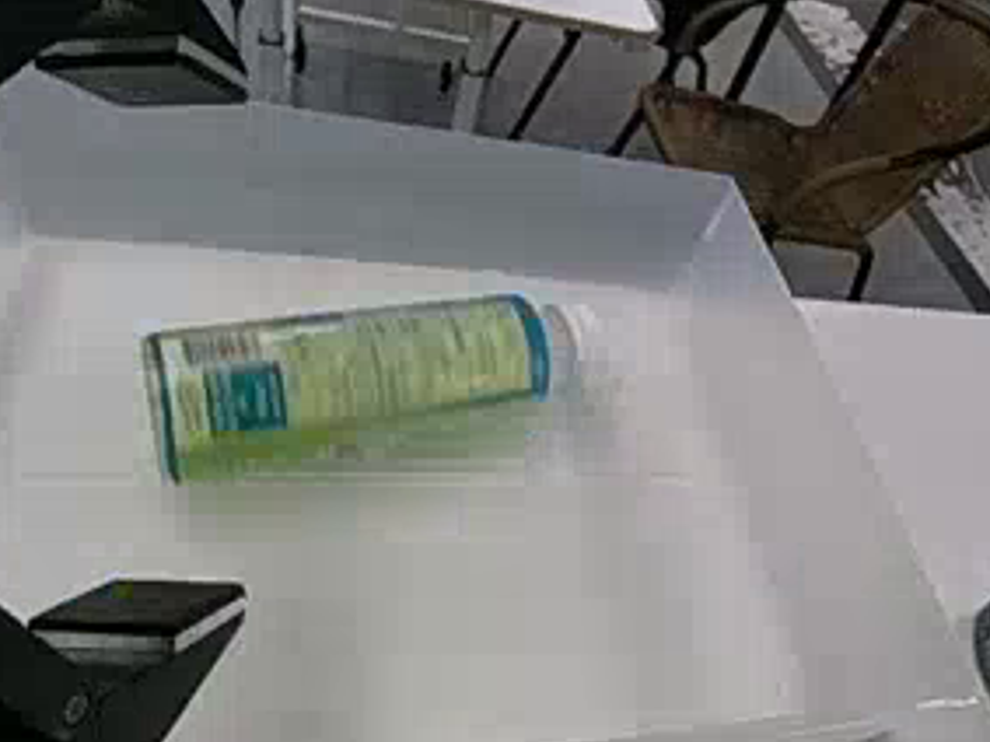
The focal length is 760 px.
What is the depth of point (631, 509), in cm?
34.4
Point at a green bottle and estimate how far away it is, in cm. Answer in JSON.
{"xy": [358, 383], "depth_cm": 27.4}
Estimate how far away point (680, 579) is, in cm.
32.8
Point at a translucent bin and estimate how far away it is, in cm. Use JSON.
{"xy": [781, 470], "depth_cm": 33.4}
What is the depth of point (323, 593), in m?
0.279
